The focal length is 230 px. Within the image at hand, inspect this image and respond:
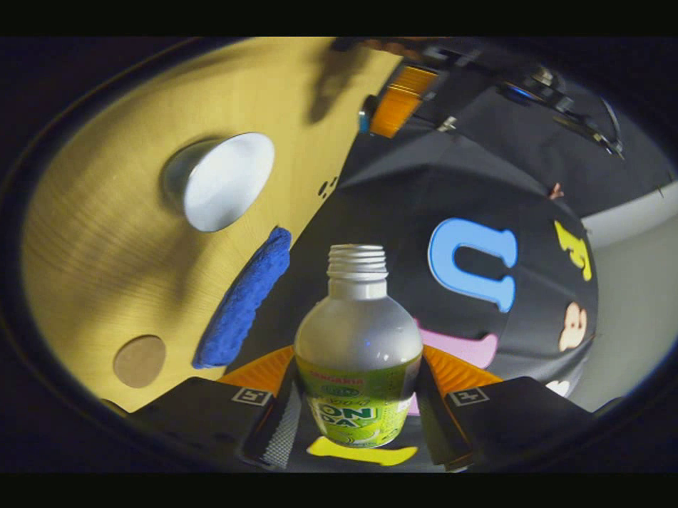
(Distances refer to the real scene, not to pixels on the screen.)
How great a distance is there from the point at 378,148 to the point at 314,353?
25.97 inches

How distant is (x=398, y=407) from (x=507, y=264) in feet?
2.018

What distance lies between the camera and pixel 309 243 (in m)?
0.607

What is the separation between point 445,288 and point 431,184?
13.18 inches

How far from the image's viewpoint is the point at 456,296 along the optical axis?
1.652 ft

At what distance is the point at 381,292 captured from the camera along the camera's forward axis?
0.103m

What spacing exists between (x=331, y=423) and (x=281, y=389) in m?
0.050

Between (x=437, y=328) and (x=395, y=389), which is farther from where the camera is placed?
(x=437, y=328)

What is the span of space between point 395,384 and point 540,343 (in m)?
0.742

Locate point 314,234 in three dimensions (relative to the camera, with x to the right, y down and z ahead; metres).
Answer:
(-0.069, -0.060, 0.619)

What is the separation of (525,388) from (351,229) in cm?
60.6

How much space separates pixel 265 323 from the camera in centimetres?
50.6

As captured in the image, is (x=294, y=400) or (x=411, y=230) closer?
(x=294, y=400)

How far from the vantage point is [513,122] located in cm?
42.1

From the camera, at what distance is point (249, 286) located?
334mm

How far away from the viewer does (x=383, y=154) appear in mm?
597

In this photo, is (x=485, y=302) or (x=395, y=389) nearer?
(x=395, y=389)

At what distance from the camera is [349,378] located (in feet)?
0.272

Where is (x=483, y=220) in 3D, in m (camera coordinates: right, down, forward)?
(0.424, -0.118, 0.571)

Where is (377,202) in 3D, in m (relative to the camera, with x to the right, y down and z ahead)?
(0.108, -0.167, 0.625)

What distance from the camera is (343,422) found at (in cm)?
9.4
